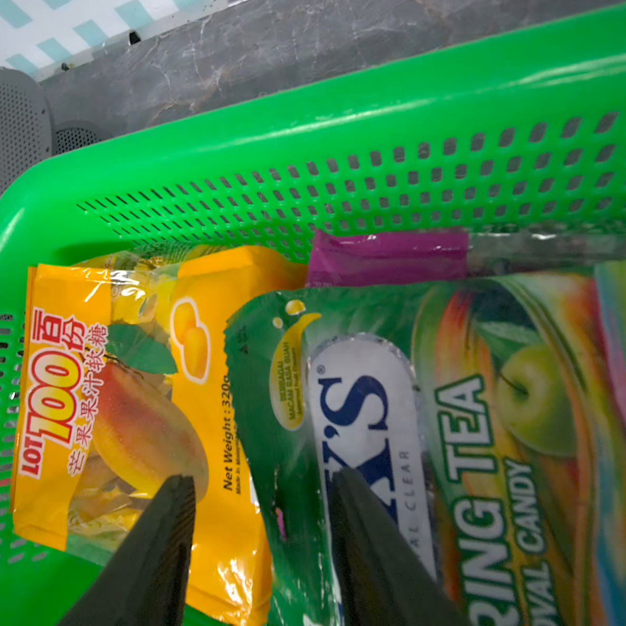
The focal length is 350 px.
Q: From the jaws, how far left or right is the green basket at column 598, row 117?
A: 8.9 centimeters to the right
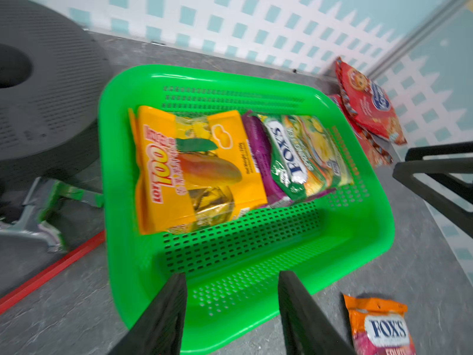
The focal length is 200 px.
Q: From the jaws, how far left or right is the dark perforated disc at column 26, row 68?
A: 23.0 centimeters to the left
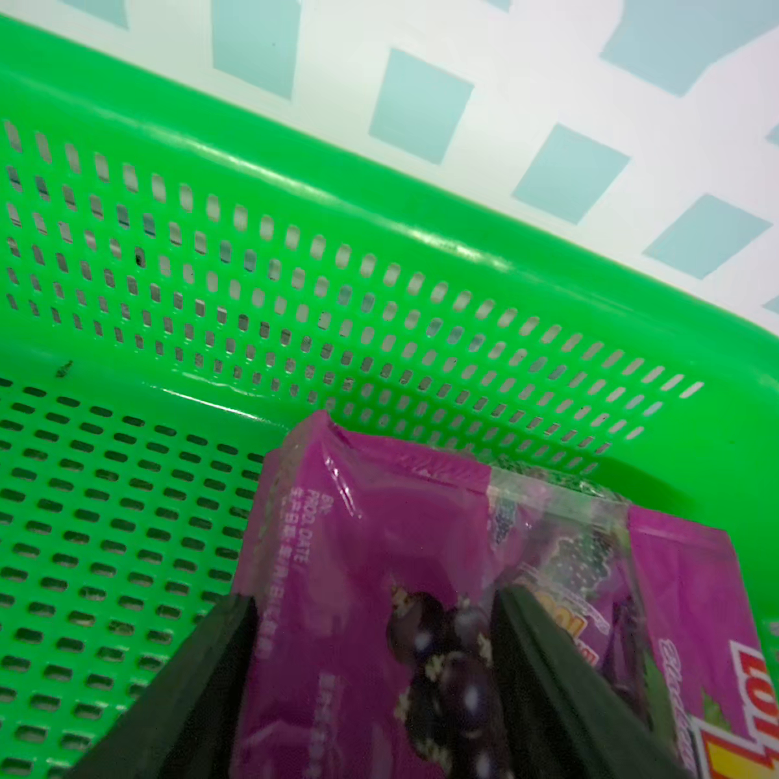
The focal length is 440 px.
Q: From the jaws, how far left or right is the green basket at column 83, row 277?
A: 10.0 centimeters to the left
